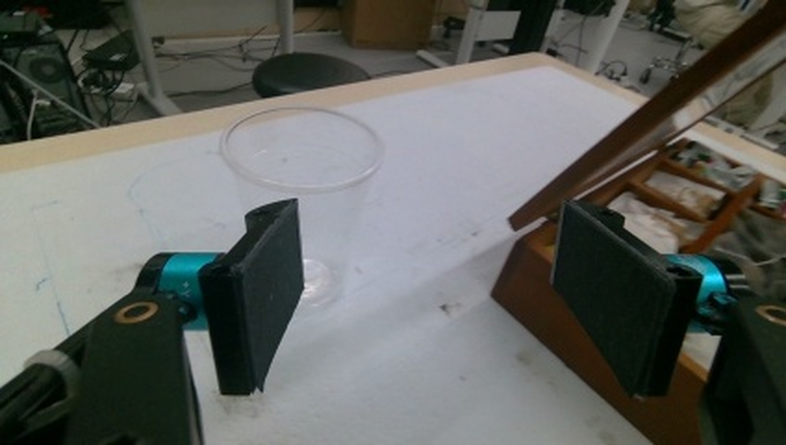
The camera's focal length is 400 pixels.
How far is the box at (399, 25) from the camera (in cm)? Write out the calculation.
Real size ≈ 57.0 cm
Endpoints: (342, 25), (431, 25)
Apparent size = 431 - 342 = 89 px
Distance = focal length × real size / apparent size = 400 × 57.0 / 89 = 256.2 cm
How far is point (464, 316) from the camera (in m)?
0.237
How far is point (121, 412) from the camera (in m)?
0.048
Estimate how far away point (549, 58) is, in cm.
69.4
